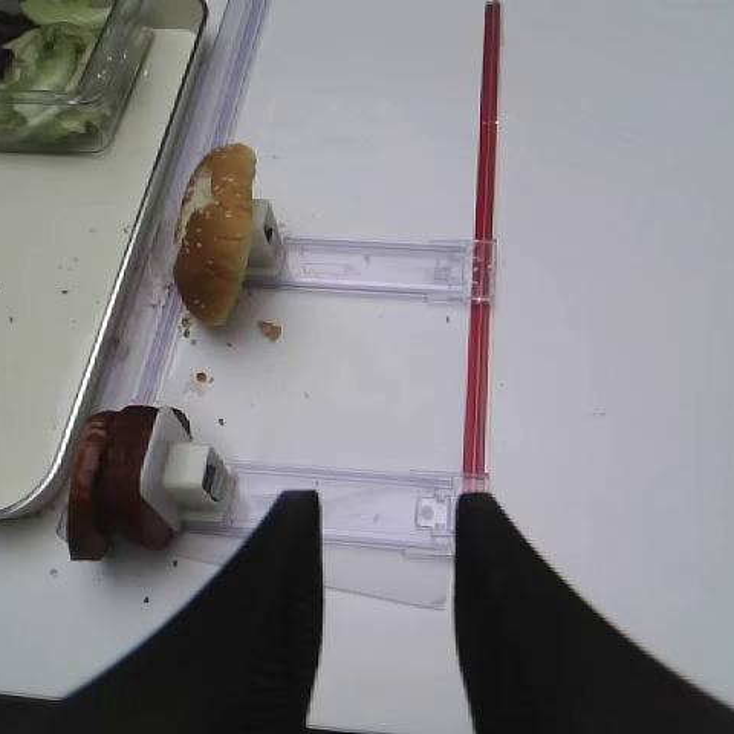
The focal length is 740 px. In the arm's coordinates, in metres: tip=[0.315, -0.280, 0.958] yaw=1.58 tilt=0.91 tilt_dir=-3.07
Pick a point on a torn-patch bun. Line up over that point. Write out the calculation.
Torn-patch bun: at (213, 237)
Spot straight below the gripper: (424, 690)
Gap right in the image ≈ -0.090 m
Gap up in the image ≈ 0.179 m
Image right, in the arm's axes = (cos(yaw), sin(yaw)) = (cos(1.58), sin(1.58)) = (-0.009, 1.000)
Image up, in the arm's axes = (-sin(yaw), cos(yaw)) = (-1.000, -0.009)
Move = gap right × image right + gap up × image up = -0.090 × (-0.009, 1.000) + 0.179 × (-1.000, -0.009) = (-0.178, -0.092) m
Goal = tip + move = (0.315, -0.280) + (-0.178, -0.092) = (0.137, -0.372) m
Length of the move = √((-0.178)² + (-0.092)²) = 0.200 m
Already lined up (within 0.02 m)? 0.200 ≥ 0.02, so no
